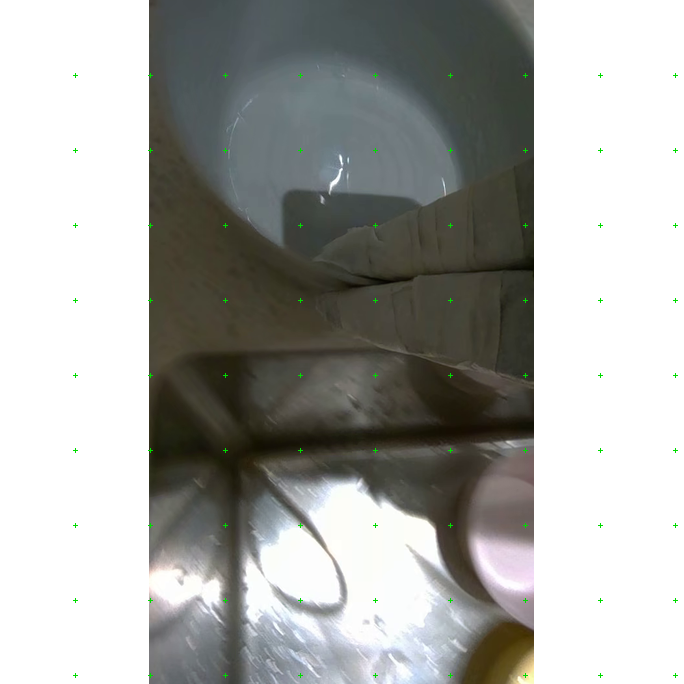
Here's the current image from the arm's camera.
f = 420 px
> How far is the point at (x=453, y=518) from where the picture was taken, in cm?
33.7 cm
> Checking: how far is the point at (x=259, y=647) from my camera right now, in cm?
31.3 cm
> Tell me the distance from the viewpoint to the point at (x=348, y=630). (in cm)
32.0 cm
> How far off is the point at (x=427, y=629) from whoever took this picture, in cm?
32.2 cm
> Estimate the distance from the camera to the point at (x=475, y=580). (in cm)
33.0 cm
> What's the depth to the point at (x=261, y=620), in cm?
31.8 cm
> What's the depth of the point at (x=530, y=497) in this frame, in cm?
33.1 cm
